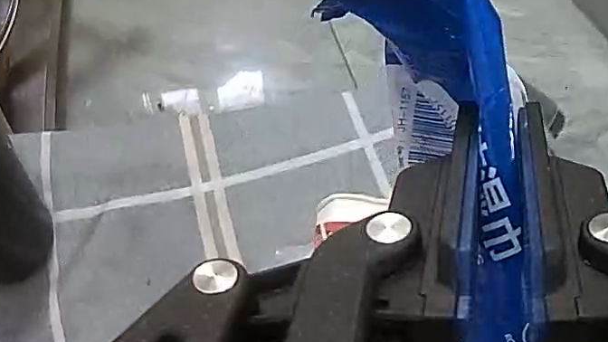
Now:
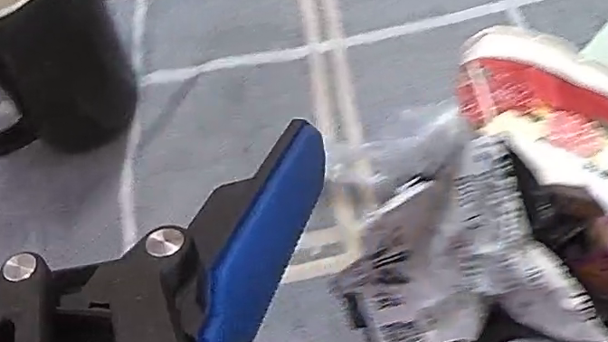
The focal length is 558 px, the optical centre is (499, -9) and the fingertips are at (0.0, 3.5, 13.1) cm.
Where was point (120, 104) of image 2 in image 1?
[39, 240]
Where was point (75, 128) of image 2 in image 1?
[4, 265]
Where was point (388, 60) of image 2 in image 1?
[262, 198]
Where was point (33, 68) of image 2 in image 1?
out of view
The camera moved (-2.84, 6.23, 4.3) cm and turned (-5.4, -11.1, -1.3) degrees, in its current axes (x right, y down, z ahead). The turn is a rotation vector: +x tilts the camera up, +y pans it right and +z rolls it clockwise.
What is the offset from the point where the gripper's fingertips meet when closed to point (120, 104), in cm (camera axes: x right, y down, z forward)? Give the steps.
Same point in image 1: (39, 240)
Lens distortion: too large to triangulate
Estimated depth ~ 24.8 cm
Right of the camera ~ -20.7 cm
Down from the camera ~ 6.2 cm
Offset = (right, down, depth) - fingertips = (-20.7, 6.2, 24.8) - (0.0, 3.5, 13.1) = (-20.7, 2.7, 11.7) cm
Between the fingers? no
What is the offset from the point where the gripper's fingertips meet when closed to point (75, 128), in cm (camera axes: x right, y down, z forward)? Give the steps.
Same point in image 1: (4, 265)
Lens distortion: too large to triangulate
Estimated depth ~ 22.3 cm
Right of the camera ~ -22.3 cm
Down from the camera ~ 7.2 cm
Offset = (right, down, depth) - fingertips = (-22.3, 7.2, 22.3) - (0.0, 3.5, 13.1) = (-22.3, 3.7, 9.2) cm
Between the fingers? no
